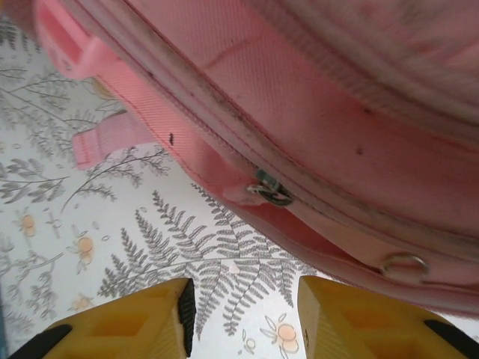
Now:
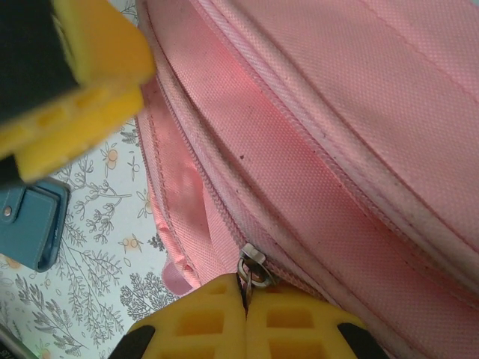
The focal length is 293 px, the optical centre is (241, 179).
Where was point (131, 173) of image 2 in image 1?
[53, 231]
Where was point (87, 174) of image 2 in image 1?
[9, 253]
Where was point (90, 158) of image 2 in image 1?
[6, 235]
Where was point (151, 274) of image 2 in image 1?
hidden
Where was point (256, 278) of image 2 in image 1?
moved
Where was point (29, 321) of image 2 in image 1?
out of view
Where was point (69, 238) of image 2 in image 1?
[14, 330]
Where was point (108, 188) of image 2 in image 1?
[37, 257]
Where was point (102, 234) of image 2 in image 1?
[48, 309]
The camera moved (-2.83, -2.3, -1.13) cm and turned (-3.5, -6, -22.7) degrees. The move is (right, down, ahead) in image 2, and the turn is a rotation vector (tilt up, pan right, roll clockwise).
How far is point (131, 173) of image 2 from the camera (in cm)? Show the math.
Match in image 1: (53, 231)
Lens distortion: small
Without the rotation = (53, 231) rotated by (3.5, 6, 22.7) degrees = (92, 145)
Parallax in x = 92 - 131 = -39 px
Pixels from centre = 92 - 241 = -149 px
Depth = (focal length · move right - pixels from centre · move ahead) / parallax = (293 · (-2.83) - (-149) · (-1.13)) / (-39) = (-829.19 - 168.37) / (-39) = -997.56 / (-39) = 25.6 cm
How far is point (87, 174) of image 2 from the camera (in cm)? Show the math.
Match in image 1: (9, 253)
Lens distortion: small
Without the rotation = (9, 253) rotated by (3.5, 6, 22.7) degrees = (49, 148)
Parallax in x = 49 - 87 = -38 px
Pixels from centre = 49 - 241 = -192 px
Depth = (focal length · move right - pixels from centre · move ahead) / parallax = (293 · (-2.83) - (-192) · (-1.13)) / (-38) = (-829.19 - 216.96) / (-38) = -1046.15 / (-38) = 27.5 cm
